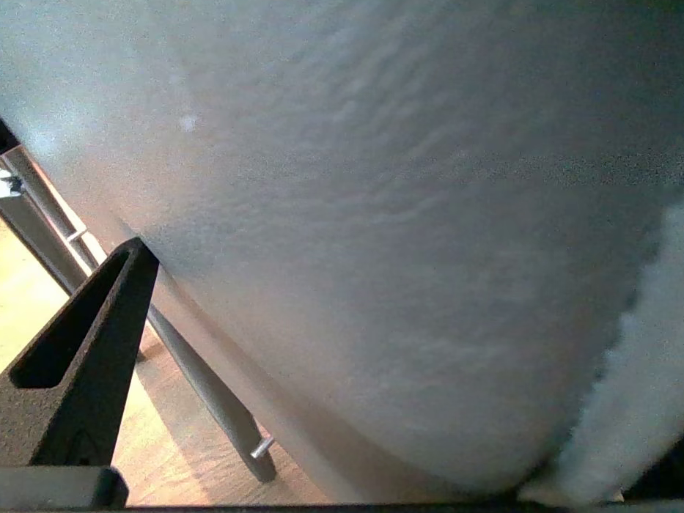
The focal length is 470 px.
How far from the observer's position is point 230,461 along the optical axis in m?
0.734

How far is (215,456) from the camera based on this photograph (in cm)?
74.4

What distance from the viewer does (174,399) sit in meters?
0.826

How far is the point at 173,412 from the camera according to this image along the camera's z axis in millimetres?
808
